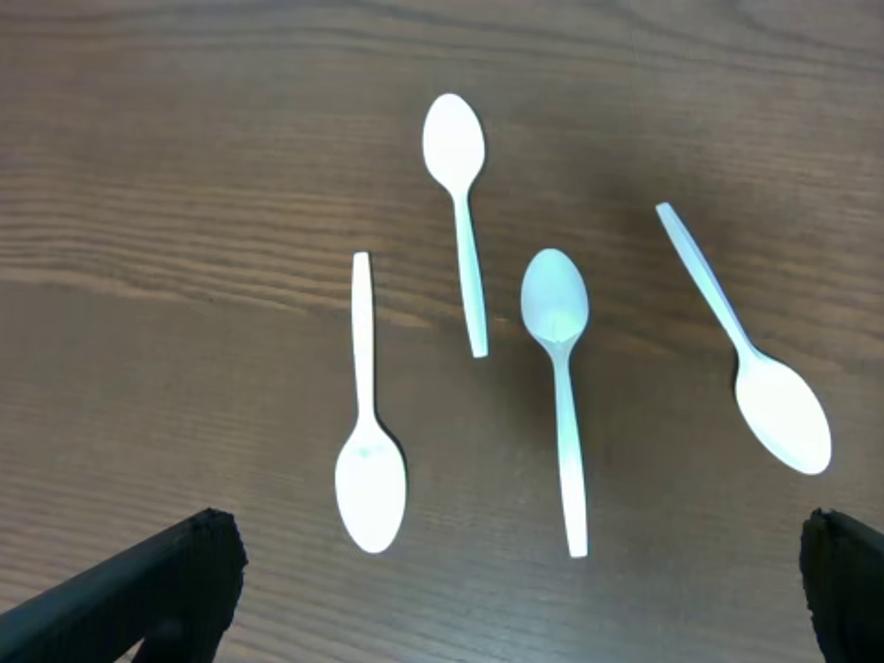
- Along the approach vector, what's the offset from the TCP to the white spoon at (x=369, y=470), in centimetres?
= 18.2
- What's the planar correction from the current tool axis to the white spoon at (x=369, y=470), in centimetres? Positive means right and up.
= (-7.6, -13.3)
